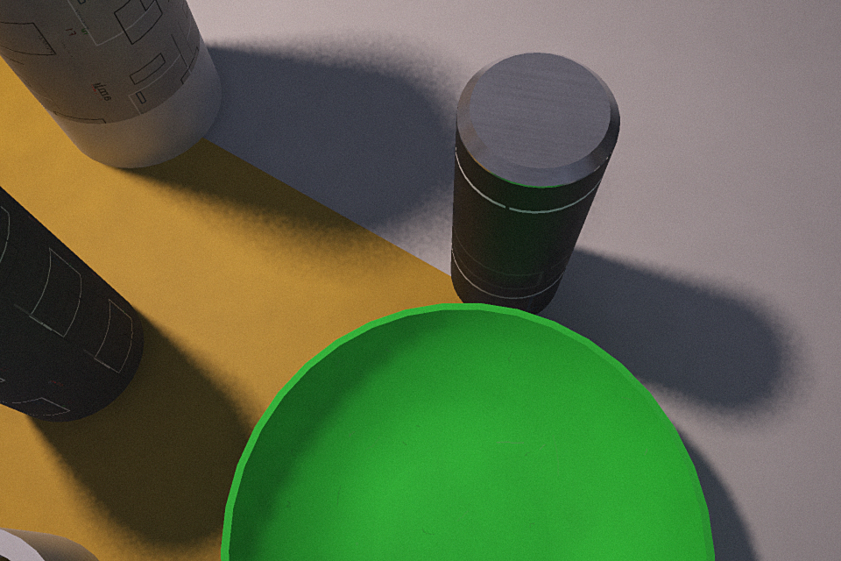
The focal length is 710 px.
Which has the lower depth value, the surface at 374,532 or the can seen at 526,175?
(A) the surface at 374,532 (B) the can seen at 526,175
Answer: (B)
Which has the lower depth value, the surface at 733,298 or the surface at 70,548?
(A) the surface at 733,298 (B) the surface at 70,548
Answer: (B)
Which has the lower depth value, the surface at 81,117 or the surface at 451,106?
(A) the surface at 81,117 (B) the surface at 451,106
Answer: (A)
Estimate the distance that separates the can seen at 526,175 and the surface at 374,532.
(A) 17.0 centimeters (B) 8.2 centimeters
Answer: (A)
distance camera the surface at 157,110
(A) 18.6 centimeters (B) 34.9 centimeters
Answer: (B)
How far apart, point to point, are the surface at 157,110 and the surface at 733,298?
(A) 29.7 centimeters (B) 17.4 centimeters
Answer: (A)
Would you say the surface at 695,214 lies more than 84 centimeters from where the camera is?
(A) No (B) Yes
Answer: (A)
